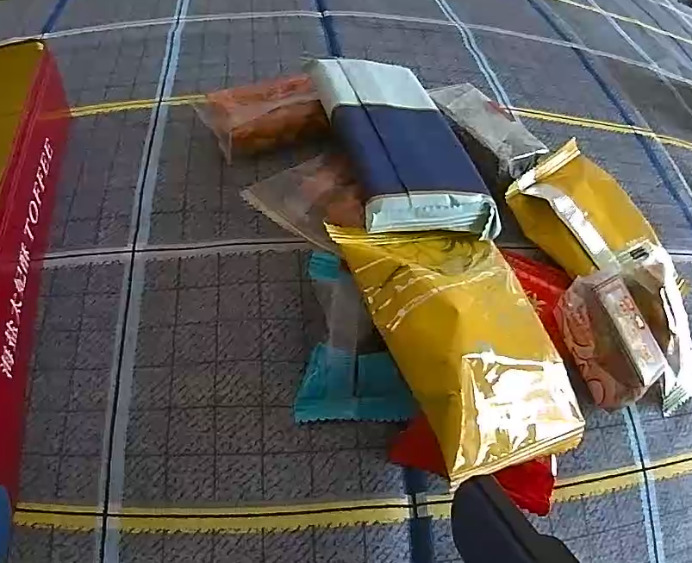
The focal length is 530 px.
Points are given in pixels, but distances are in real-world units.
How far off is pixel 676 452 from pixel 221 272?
20.9 centimetres

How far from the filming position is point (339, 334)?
0.569ft

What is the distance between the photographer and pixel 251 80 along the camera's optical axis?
287 mm

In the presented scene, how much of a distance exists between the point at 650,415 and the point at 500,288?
9.8cm

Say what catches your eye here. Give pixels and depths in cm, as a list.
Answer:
- red toffee tin [15, 292]: 16.2 cm
- long yellow pouch [458, 344]: 15.2 cm

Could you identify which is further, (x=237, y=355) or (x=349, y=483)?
(x=237, y=355)

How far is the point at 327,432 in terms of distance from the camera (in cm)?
17.4

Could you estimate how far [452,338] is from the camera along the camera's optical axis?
15.3 cm

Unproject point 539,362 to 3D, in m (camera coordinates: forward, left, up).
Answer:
(0.164, -0.064, -0.025)

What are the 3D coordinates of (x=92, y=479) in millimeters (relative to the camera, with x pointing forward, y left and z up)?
(151, 82, -65)

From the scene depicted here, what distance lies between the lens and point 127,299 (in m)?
0.194

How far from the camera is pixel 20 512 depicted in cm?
13.9

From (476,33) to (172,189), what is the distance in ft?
0.877

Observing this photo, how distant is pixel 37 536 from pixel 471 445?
13.9 centimetres

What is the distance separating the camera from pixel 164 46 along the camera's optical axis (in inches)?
12.00

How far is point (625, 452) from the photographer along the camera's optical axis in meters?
0.186

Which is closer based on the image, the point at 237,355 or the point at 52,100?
the point at 237,355

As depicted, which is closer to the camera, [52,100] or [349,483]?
[349,483]
